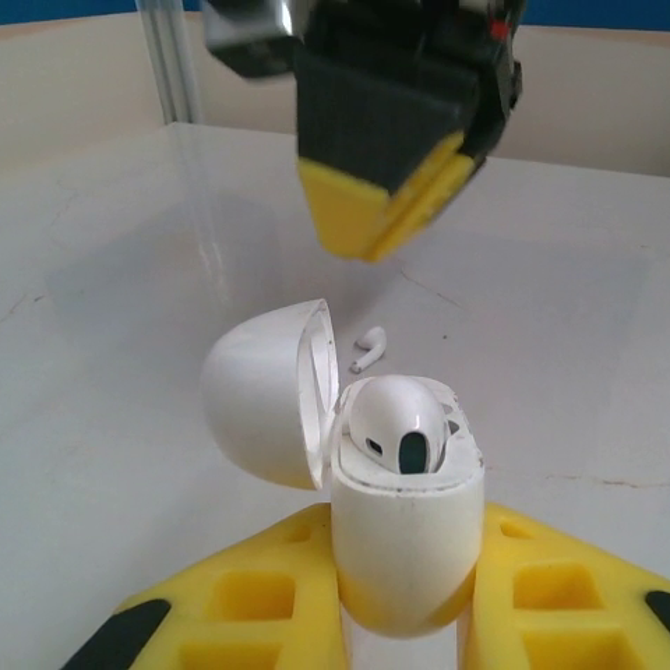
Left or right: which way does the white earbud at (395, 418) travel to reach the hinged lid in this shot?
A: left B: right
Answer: A
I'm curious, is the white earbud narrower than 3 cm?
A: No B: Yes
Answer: B
